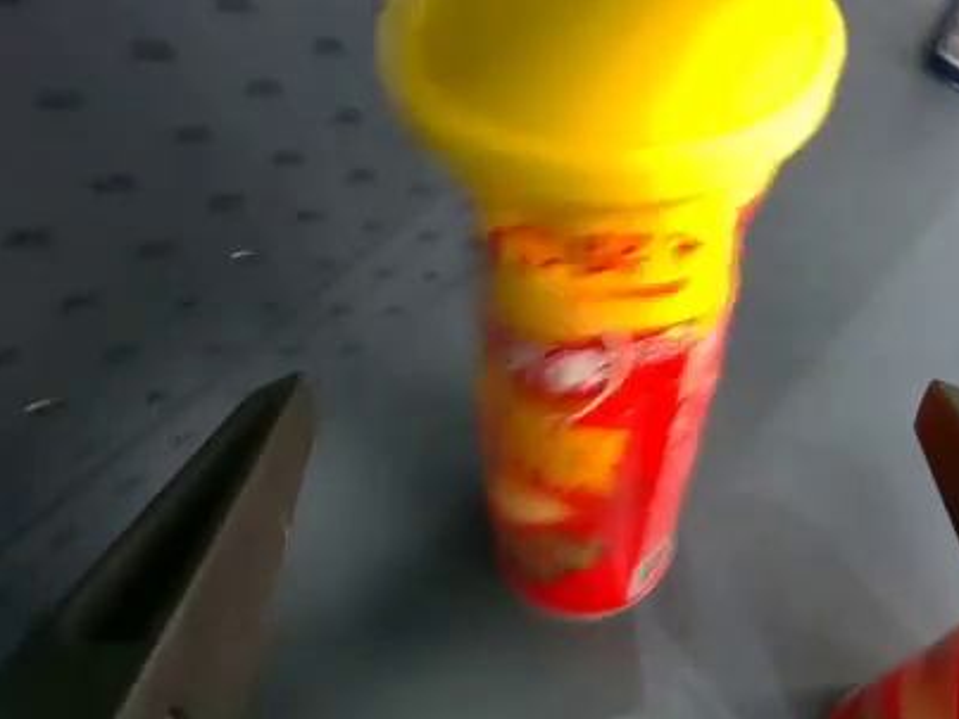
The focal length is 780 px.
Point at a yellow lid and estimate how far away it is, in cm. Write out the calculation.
Location: (593, 101)
Endpoints: (396, 101), (829, 101)
Apparent span = 829 - 396 = 433 px
True span: about 6.5 cm
Depth = focal length * true span / apparent span = 780 * 6.5 / 433 = 11.7 cm
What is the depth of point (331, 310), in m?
0.308
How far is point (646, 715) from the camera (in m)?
0.259
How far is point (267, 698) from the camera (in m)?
0.263
